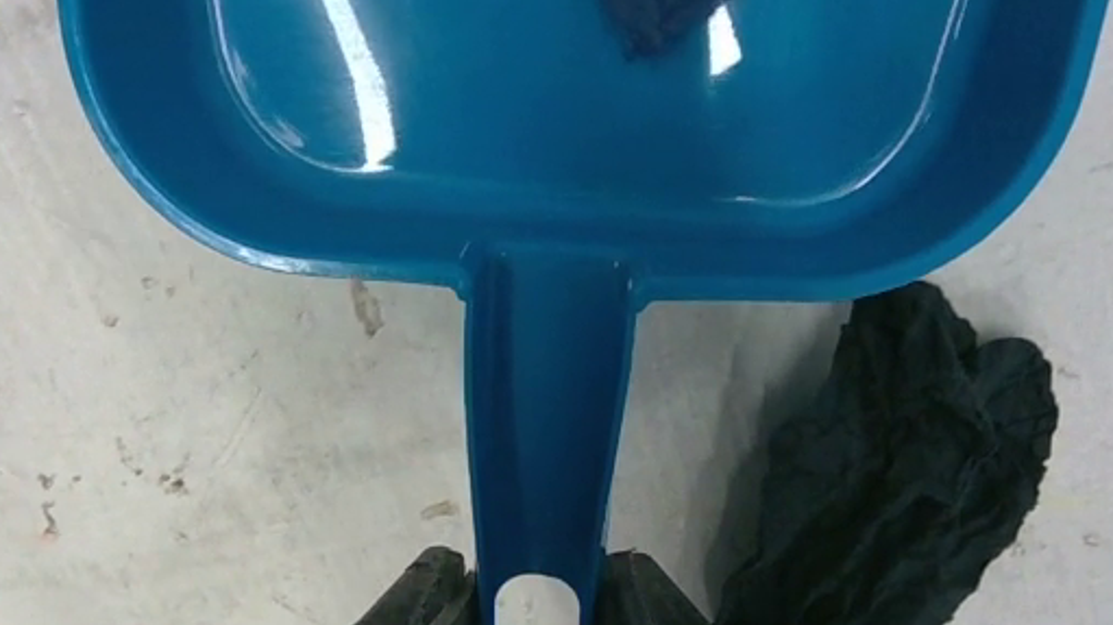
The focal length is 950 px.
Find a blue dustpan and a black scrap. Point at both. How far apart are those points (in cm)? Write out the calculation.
Blue dustpan: at (358, 57), depth ≈ 12.5 cm
Black scrap: at (900, 482), depth ≈ 15.9 cm
Gap in the image plane ≈ 10.2 cm
Depth gap = 15.9 − 12.5 = 3.4 cm
Straight-line distance = √(gap in the image plane² + depth gap²) = √(10.2² + 3.4²) = 10.8 cm
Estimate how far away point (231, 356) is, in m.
0.168
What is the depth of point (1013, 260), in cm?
15.4
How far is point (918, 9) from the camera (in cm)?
12.1
